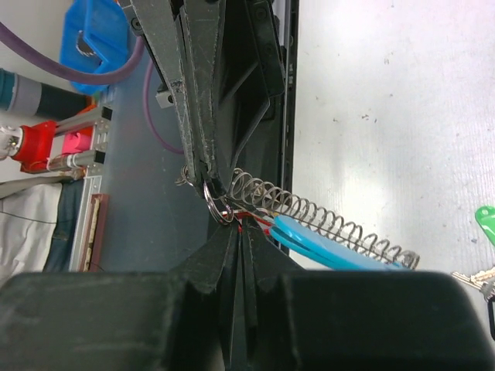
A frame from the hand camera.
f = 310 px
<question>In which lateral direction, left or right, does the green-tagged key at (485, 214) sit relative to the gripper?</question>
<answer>Right</answer>
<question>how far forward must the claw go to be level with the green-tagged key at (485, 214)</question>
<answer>104 millimetres</answer>
